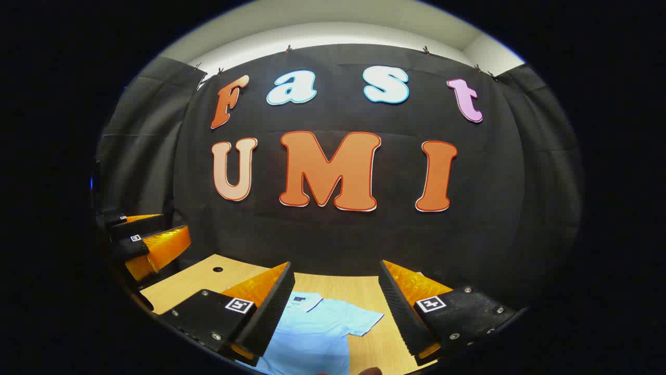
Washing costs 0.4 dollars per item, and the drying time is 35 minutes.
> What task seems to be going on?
Probably folding a shirt
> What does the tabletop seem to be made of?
Light wood or wood-look laminate
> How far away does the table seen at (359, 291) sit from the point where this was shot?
It's roughly 0.536 m from the lens.
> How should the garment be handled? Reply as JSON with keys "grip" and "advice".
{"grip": "gentle pinch", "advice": "Lift it by the edges and avoid snagging or stretching the fabric."}
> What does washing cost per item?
Washing costs 0.4 dollars per item.
